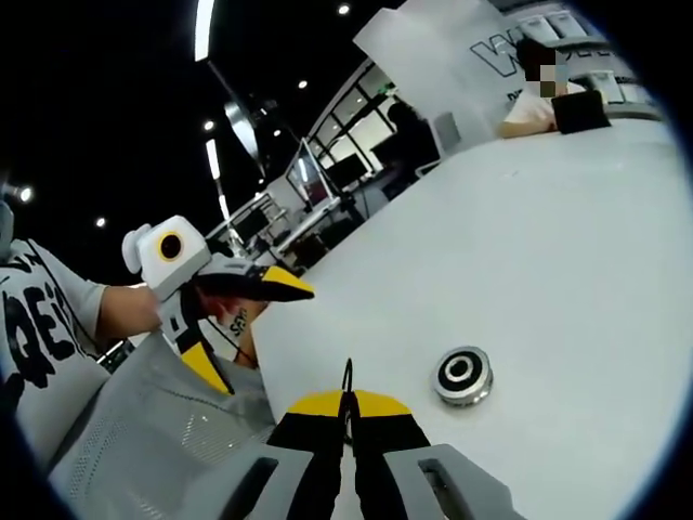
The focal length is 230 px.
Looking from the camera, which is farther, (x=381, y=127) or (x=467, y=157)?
(x=381, y=127)

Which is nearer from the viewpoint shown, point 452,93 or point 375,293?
point 375,293

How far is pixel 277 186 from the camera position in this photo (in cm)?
469.0

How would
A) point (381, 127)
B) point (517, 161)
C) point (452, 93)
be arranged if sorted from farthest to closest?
point (381, 127) > point (452, 93) > point (517, 161)

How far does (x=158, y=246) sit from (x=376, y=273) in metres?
0.314

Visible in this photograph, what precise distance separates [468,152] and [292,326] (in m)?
1.006

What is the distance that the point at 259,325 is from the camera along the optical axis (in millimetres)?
529

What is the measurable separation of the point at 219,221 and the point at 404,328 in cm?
533.6

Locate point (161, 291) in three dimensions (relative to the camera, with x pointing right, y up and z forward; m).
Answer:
(-0.179, -0.015, 0.166)

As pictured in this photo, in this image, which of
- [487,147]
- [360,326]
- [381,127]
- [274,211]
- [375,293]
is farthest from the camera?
[274,211]

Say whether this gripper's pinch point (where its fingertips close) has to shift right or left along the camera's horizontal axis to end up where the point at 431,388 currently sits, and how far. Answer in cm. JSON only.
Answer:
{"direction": "right", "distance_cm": 5.9}

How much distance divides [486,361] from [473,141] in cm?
261.6

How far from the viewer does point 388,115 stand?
9.317ft

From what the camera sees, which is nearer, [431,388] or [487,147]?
[431,388]

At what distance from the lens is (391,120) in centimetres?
287.2

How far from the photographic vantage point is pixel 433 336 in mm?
194

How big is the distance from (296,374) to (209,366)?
6.26 inches

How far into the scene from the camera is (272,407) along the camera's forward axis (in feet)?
0.769

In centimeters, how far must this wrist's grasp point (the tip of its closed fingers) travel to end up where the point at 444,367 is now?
6.3

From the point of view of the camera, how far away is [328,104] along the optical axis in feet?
10.153

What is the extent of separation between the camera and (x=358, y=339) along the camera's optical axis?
259mm

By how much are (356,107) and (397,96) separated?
131.3cm

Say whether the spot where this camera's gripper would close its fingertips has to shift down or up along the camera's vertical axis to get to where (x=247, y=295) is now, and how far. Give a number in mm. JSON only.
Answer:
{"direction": "up", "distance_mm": 44}

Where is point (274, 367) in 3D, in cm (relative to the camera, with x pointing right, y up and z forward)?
(-11.3, -13.9, 31.6)

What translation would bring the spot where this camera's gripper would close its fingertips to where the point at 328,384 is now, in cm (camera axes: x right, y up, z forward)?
(-2.5, -5.2, 9.6)

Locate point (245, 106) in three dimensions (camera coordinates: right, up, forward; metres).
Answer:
(-0.285, 0.467, 0.454)

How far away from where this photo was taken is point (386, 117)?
2.888 m
